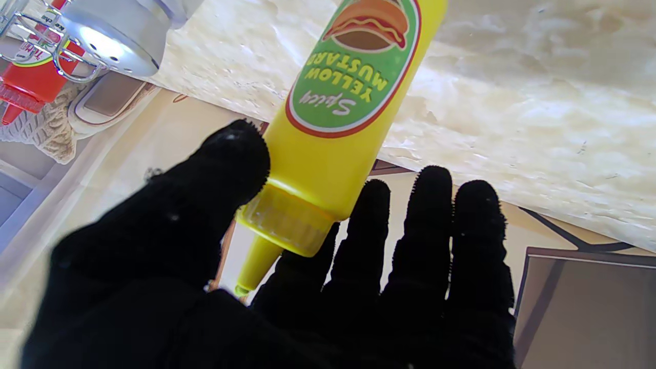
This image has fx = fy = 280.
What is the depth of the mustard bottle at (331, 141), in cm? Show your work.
Physical size ≈ 4.3 cm
Edge pixels: (276, 116), (374, 162)
Size in pixels = √((374 - 276)² + (162 - 116)²) = 108 px
Distance from the camera = focal length · physical size / size in pixels = 280 · 4.3 / 108 = 11.1 cm
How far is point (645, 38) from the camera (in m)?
0.112
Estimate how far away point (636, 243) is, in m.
0.299
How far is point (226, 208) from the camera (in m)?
0.071
